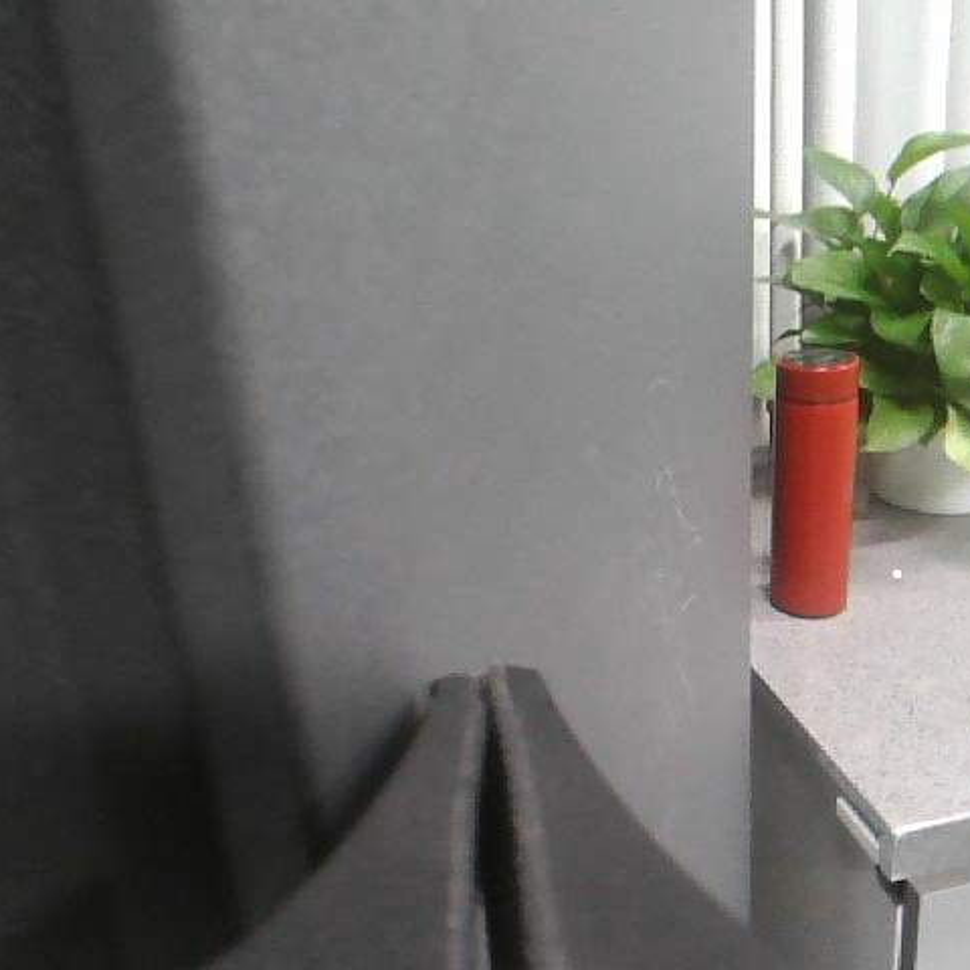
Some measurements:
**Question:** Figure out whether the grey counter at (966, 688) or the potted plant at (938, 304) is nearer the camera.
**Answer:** the grey counter

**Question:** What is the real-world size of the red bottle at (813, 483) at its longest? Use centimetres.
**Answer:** 22.6 cm

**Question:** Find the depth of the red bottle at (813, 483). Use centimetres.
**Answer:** 80.1 cm

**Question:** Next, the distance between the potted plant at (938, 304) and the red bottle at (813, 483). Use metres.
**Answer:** 0.223 m

